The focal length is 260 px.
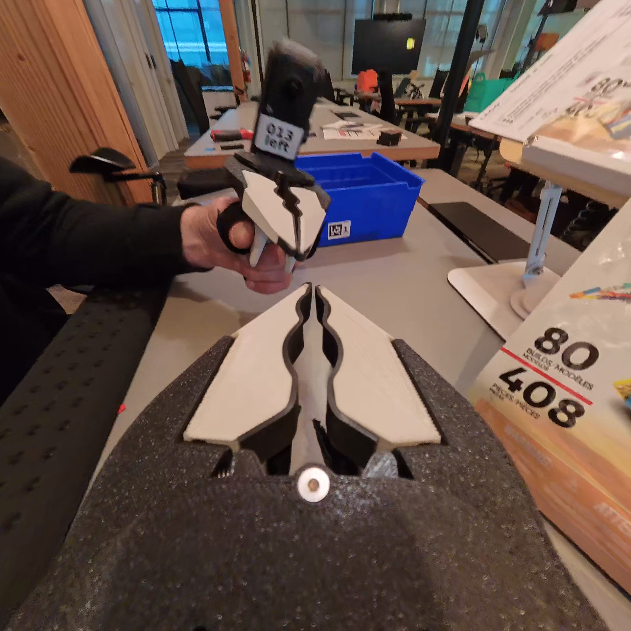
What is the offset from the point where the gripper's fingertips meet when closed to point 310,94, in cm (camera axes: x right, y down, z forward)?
(-0.5, -16.6, 6.4)

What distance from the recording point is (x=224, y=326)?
0.334 metres

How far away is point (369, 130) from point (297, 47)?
964 mm

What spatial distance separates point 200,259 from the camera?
12.52 inches

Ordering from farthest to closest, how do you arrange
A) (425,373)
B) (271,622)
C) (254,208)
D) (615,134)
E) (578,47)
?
1. (578,47)
2. (615,134)
3. (254,208)
4. (425,373)
5. (271,622)

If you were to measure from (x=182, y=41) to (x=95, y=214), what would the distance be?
6831 mm

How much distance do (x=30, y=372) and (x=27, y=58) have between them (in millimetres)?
651

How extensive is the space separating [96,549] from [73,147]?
0.861 metres

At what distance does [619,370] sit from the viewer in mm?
164

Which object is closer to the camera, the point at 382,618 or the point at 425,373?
the point at 382,618

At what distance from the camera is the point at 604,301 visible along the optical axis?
17.1 centimetres

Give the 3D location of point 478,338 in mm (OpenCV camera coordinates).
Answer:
(194, 28, 315)

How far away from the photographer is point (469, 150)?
13.175 ft

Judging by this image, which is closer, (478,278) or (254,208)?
(254,208)

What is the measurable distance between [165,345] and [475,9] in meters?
1.232

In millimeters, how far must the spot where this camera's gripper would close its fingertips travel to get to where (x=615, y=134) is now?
324

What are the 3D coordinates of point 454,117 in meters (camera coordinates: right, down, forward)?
(1.298, -1.848, 2.474)

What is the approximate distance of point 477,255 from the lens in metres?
0.451

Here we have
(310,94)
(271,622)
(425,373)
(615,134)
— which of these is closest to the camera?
(271,622)

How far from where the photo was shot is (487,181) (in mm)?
2937

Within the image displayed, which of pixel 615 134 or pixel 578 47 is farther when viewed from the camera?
pixel 578 47

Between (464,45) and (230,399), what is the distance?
4.130 ft

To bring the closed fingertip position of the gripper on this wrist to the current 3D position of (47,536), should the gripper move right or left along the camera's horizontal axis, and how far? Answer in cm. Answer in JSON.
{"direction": "left", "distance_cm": 17.8}

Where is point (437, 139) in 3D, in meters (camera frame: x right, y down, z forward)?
(0.465, -0.669, 1.005)

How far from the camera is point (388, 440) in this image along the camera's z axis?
0.207 feet

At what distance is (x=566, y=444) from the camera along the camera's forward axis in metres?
0.175

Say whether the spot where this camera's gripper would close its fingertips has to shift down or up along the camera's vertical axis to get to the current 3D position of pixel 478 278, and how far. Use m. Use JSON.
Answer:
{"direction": "up", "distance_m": 0.041}
